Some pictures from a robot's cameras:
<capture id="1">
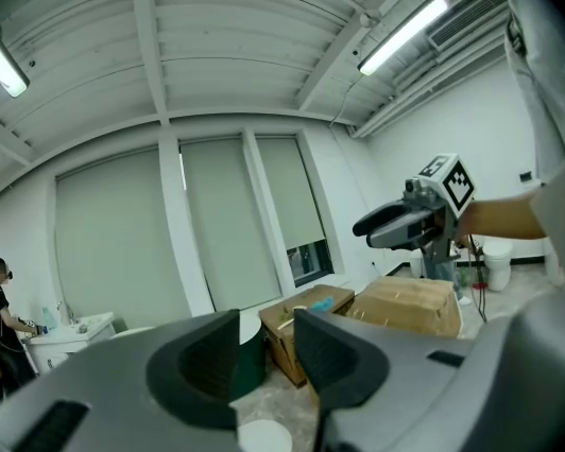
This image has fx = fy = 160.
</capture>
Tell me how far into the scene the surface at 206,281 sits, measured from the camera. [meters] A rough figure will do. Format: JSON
{"result_m": 1.5}
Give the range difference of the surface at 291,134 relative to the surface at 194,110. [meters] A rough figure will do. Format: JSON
{"result_m": 0.8}
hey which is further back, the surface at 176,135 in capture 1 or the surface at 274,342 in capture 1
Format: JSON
{"result": "surface at 176,135 in capture 1"}
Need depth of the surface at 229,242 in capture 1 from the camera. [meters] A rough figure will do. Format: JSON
{"result_m": 1.7}
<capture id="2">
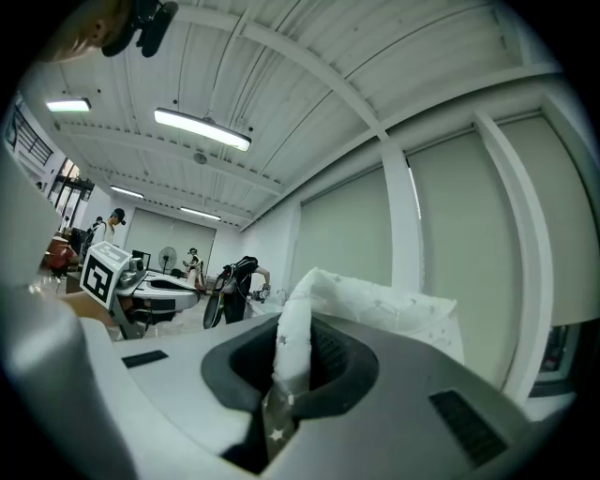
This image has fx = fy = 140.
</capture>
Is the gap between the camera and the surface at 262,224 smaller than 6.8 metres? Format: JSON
{"result": true}
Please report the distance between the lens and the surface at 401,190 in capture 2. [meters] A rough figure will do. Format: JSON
{"result_m": 1.0}
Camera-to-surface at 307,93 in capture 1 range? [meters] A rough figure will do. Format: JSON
{"result_m": 1.7}
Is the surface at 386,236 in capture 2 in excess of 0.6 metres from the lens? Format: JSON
{"result": true}
